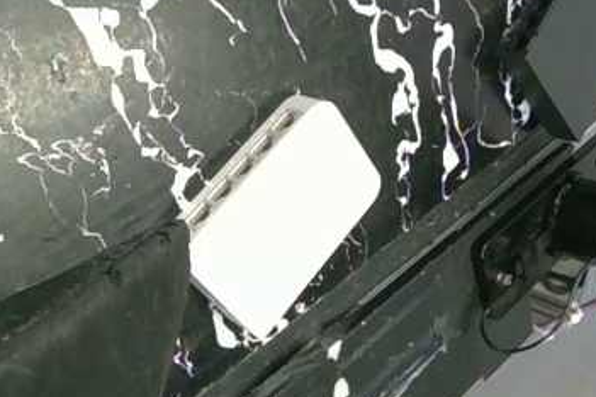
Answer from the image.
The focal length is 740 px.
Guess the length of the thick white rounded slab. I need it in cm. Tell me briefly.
The actual length of the thick white rounded slab is close to 10.4 centimeters.

